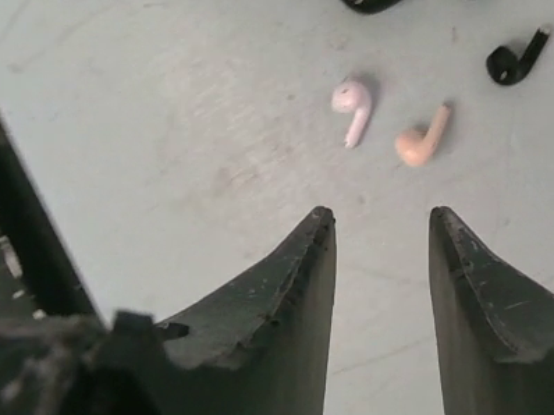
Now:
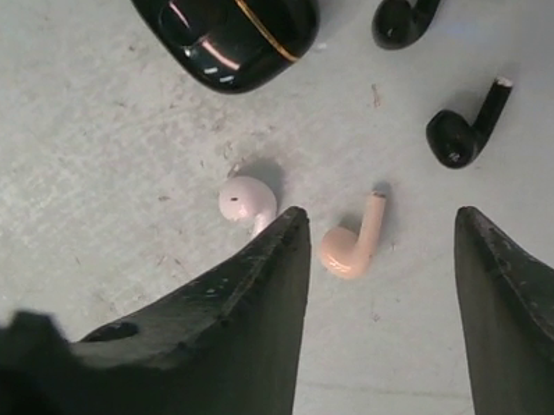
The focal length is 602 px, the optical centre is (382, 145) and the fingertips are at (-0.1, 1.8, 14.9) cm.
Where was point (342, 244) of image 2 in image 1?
[413, 139]
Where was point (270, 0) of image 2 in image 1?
out of view
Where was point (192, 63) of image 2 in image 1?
out of view
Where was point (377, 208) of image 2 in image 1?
[443, 116]
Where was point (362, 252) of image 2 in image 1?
[426, 148]
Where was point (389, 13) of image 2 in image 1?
out of view
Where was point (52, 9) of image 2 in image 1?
out of view
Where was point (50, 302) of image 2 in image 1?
[186, 174]
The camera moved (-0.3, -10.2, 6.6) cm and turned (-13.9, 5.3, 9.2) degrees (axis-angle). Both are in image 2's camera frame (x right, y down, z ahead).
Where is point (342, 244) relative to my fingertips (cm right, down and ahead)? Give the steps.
In image 1: (413, 139)
Lens distortion: small
Corrected for the turn = (413, 139) rotated by (13.9, -5.3, -9.2) degrees = (344, -10)
Parallax in y = -10 - 244 = -254 px
Pixels from centre = -10 - 145 = -155 px
Depth = (focal length · move down - pixels from centre · move ahead) / parallax = (602 · (-10.2) - (-155) · 6.6) / (-254) = (-6140.4 - (-1023)) / (-254) = -5117.4 / (-254) = 20.1 cm
Right of the camera = (x - centre x) · depth / focal length = (342 - 382) · 20.1 / 602 = -1.3 cm
Down from the camera = (y - centre y) · depth / focal length = (244 - 145) · 20.1 / 602 = 3.3 cm
Offset = (right, down, depth) - fingertips = (-1.3, 3.3, 20.1) - (-0.1, 1.8, 14.9) = (-1.2, 1.5, 5.2) cm
Between the fingers? no
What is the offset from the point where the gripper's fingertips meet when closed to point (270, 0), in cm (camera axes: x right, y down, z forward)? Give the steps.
In image 1: out of view, so can't triangulate
Estimated depth ≈ 16.0 cm
Right of the camera = (x - centre x) · depth / focal length = (270 - 382) · 16.0 / 602 = -3.0 cm
Down from the camera = (y - centre y) · depth / focal length = (0 - 145) · 16.0 / 602 = -3.9 cm
Offset = (right, down, depth) - fingertips = (-3.0, -3.9, 16.0) - (-0.1, 1.8, 14.9) = (-2.9, -5.7, 1.1) cm
Between the fingers? no
